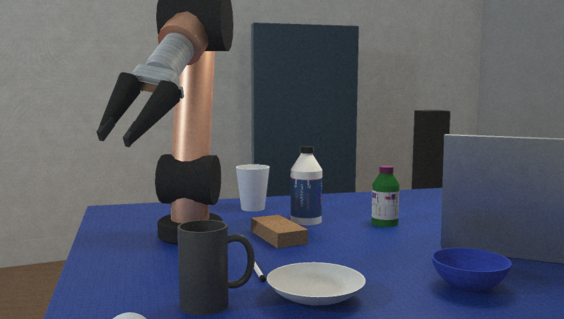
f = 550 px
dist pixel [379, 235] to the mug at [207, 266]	47.5 centimetres
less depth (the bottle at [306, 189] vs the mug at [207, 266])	the mug
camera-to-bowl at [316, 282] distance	80.4 centimetres
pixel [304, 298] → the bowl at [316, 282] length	10.7 centimetres
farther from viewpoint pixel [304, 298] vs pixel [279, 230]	pixel [279, 230]
